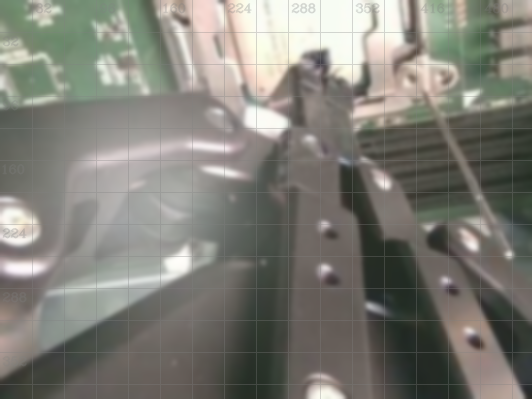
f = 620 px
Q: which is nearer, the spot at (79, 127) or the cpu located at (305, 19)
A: spot at (79, 127)
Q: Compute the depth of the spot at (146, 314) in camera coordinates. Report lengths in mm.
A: 77
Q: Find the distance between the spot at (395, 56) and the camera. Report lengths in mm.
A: 201
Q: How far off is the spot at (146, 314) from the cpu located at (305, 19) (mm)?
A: 135
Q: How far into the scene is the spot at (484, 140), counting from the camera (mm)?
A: 224
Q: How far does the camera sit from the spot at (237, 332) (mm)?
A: 80
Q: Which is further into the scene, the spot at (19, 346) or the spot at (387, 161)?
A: spot at (387, 161)
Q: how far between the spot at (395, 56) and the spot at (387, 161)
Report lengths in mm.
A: 43
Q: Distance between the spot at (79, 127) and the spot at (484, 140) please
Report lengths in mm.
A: 170
